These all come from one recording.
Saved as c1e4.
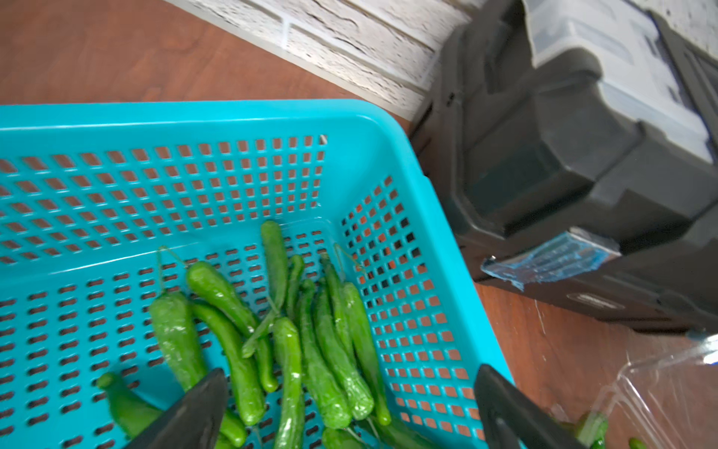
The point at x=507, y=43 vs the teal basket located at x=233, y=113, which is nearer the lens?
The teal basket located at x=233, y=113
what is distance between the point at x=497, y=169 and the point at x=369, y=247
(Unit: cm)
10.7 cm
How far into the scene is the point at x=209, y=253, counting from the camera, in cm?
21.0 cm
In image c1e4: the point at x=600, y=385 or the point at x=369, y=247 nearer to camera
The point at x=369, y=247
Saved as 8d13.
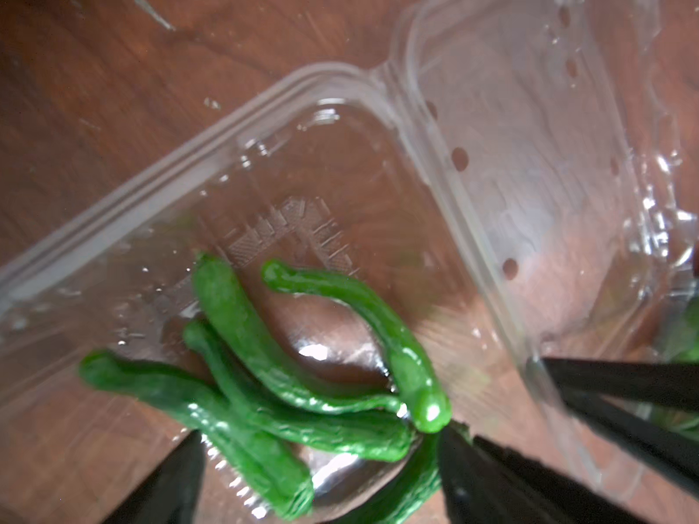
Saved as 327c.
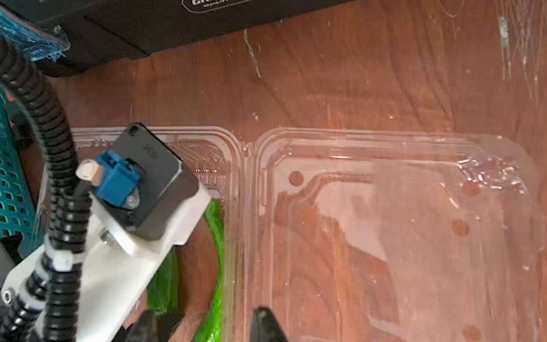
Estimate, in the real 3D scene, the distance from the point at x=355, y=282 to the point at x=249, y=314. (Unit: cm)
6.5 cm
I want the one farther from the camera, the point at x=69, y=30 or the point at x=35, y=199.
The point at x=35, y=199
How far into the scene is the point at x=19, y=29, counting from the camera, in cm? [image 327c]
18.9 cm
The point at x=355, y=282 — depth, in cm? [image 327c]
22.2 cm
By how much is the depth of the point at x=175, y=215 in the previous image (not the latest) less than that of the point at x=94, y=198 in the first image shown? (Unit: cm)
4.5 cm
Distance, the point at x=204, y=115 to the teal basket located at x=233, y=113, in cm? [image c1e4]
1.5 cm
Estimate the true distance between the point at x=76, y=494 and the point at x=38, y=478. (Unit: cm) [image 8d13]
1.7 cm
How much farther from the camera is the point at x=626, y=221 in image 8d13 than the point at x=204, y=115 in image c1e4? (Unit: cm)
2.1 cm
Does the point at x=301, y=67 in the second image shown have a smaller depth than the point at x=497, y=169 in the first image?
Yes
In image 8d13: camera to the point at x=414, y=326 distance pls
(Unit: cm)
14.2 cm
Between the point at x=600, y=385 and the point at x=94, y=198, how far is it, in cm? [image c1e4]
49.5 cm
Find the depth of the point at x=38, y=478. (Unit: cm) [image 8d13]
11.5 cm
